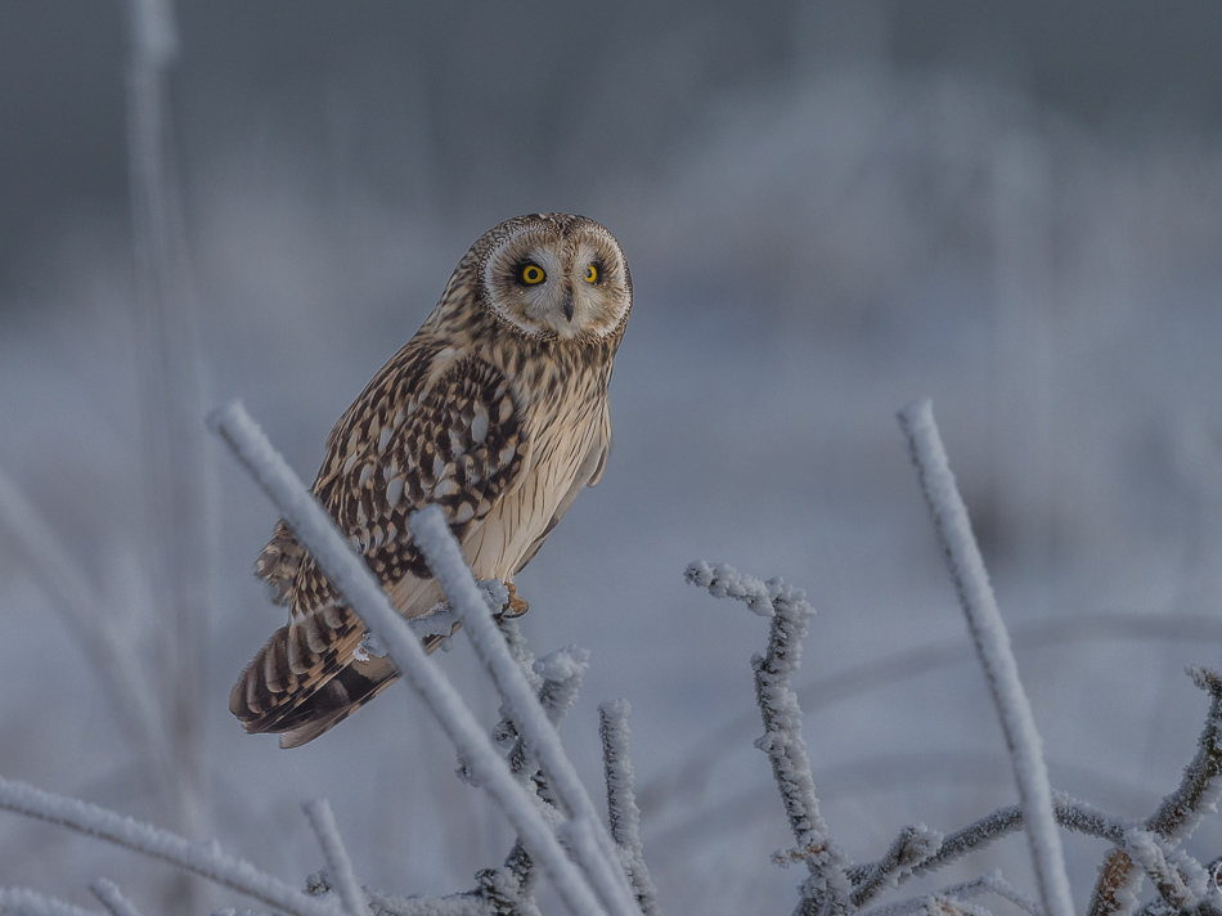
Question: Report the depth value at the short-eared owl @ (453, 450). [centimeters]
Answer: 87.2 cm

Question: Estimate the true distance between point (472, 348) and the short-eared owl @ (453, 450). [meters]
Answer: 0.057 m

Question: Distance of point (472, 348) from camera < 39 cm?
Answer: nope

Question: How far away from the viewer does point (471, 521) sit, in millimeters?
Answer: 916 mm

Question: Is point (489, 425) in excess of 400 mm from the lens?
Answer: yep

